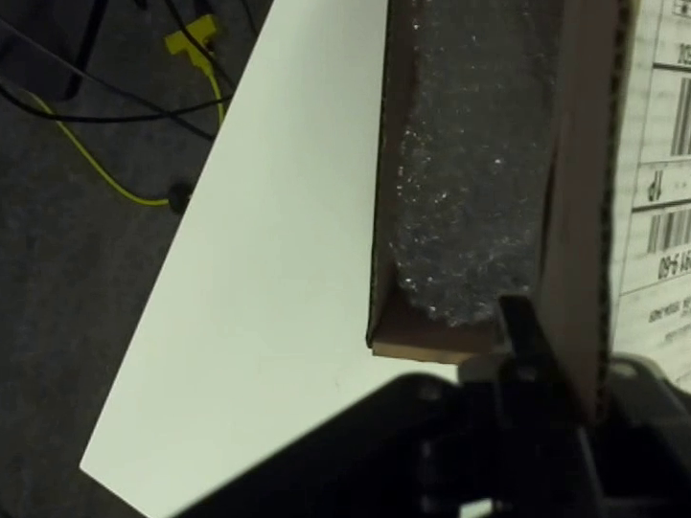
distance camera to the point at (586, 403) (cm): 11.8
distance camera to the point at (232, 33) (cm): 131.7
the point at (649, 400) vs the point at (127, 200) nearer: point at (649, 400)
